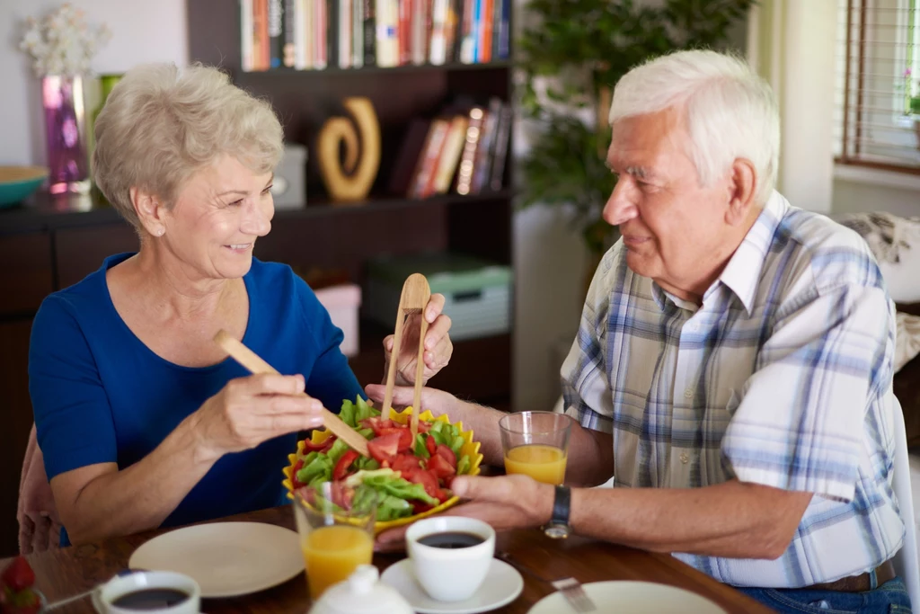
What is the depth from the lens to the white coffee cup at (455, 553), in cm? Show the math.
Edge pixels: (406, 548), (494, 548)
Actual size across the line of sight: about 10.1 cm
Size in the image = 494 - 406 = 88 px
Focal length: about 1030 px
Depth = focal length * actual size / size in the image = 1030 * 10.1 / 88 = 118.2 cm
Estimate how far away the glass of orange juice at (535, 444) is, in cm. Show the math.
Edge pixels: (540, 411), (540, 482)
Actual size across the line of sight: about 9.9 cm
Size in the image = 482 - 411 = 71 px
Depth = focal length * actual size / size in the image = 1030 * 9.9 / 71 = 143.6 cm
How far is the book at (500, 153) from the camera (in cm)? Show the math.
Edge pixels: (508, 104), (494, 191)
Actual size across the line of sight: about 32.2 cm
Size in the image = sqrt((508 - 494)^2 + (191 - 104)^2) = 88 px
Depth = focal length * actual size / size in the image = 1030 * 32.2 / 88 = 376.9 cm
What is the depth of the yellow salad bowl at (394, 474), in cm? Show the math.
Edge pixels: (283, 470), (479, 470)
Actual size across the line of sight: about 27.7 cm
Size in the image = 479 - 283 = 196 px
Depth = focal length * actual size / size in the image = 1030 * 27.7 / 196 = 145.6 cm
